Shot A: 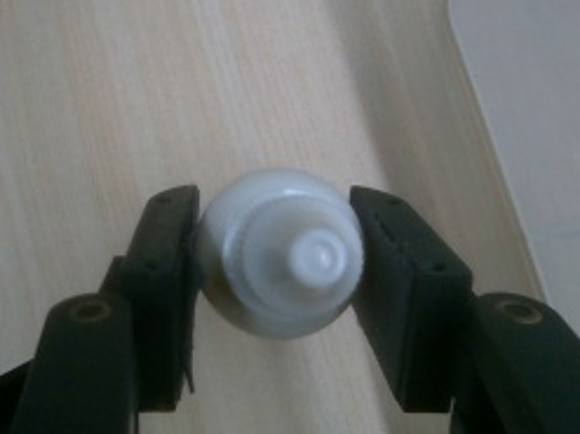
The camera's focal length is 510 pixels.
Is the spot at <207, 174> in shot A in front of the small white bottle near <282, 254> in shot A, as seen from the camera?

No.

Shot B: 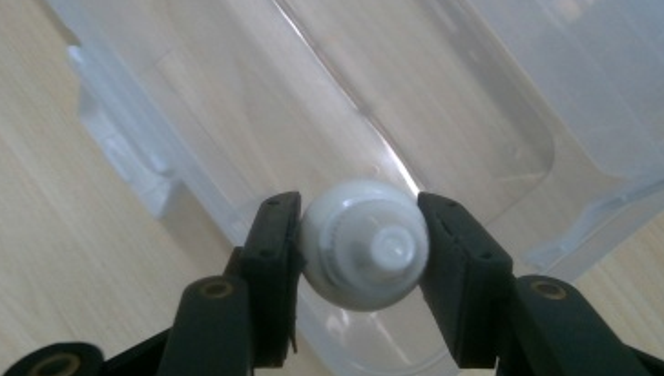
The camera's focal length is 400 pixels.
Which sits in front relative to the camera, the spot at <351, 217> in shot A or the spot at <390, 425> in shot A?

The spot at <351, 217> in shot A.

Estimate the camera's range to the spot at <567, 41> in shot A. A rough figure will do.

7 inches.

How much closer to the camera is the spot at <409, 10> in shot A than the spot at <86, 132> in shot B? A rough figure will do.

4 inches.

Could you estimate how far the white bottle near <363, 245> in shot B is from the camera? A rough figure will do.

3 inches.

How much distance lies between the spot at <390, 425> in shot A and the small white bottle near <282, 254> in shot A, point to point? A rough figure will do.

4 inches.

